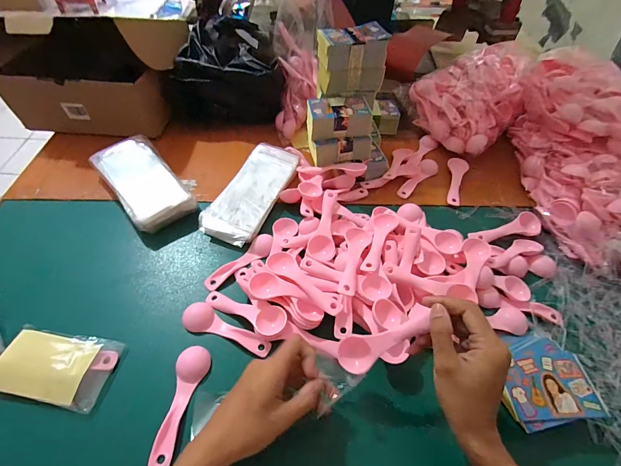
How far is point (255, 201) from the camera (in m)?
0.483
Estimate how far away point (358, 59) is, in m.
0.466
